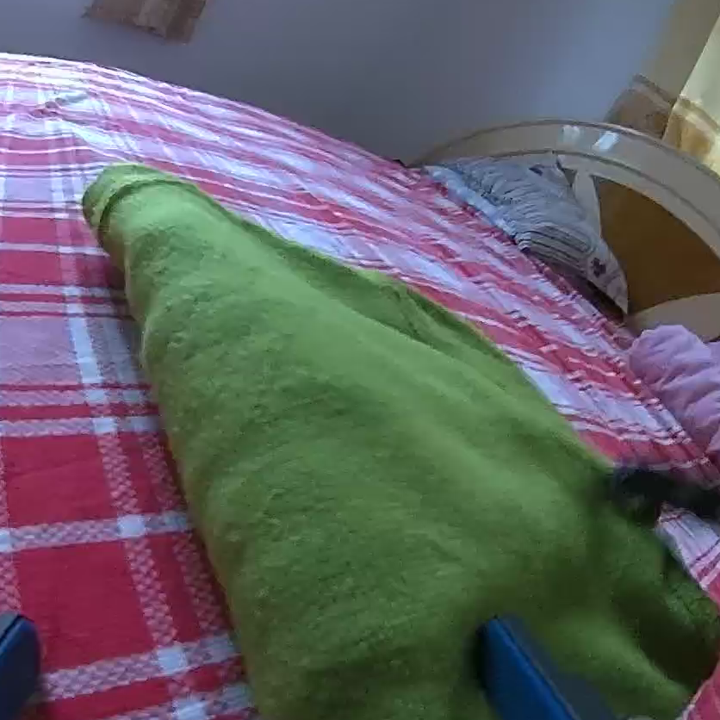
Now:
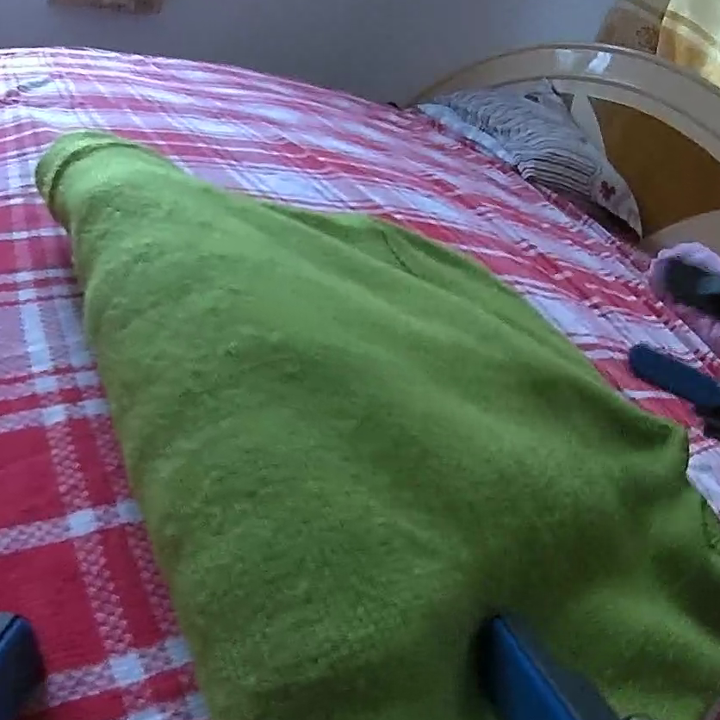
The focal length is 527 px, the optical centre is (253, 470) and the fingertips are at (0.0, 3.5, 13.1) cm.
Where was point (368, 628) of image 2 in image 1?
[401, 618]
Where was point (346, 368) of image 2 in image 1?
[380, 408]
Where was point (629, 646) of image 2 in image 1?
[595, 670]
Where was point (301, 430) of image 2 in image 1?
[346, 457]
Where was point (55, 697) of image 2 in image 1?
[105, 682]
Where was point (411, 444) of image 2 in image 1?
[433, 473]
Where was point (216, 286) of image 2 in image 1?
[271, 329]
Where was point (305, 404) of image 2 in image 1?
[349, 435]
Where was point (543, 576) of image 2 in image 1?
[534, 595]
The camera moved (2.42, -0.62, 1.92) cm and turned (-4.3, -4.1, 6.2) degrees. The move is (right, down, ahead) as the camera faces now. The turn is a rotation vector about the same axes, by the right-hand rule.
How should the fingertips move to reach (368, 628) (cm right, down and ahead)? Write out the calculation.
Match in image 1: (401, 618)
Lens distortion: too large to triangulate
Estimated depth ≈ 9.5 cm
Right of the camera ≈ 2.2 cm
Down from the camera ≈ 3.0 cm
Offset = (right, down, depth) - fingertips = (2.2, 3.0, 9.5) - (0.0, 3.5, 13.1) = (2.2, -0.5, -3.6) cm
Between the fingers? maybe
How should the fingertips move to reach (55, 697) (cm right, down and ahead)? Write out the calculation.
Match in image 1: (105, 682)
Lens distortion: too large to triangulate
Estimated depth ≈ 11.1 cm
Right of the camera ≈ -4.7 cm
Down from the camera ≈ 5.4 cm
Offset = (right, down, depth) - fingertips = (-4.7, 5.4, 11.1) - (0.0, 3.5, 13.1) = (-4.7, 1.9, -2.0) cm
Between the fingers? maybe
